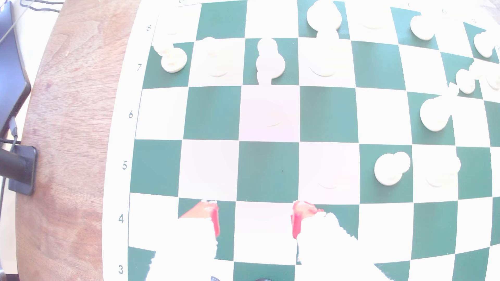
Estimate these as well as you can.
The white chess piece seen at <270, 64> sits 20.8cm from the camera.
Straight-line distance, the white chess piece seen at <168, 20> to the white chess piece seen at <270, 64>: 9.6cm.
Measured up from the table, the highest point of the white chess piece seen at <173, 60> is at 2.5cm.
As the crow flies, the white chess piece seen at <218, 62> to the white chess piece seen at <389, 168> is 13.4cm.
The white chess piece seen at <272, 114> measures 1.6cm across.
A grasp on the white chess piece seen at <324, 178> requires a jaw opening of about 1.2cm.
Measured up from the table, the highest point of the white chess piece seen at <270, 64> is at 1.8cm.
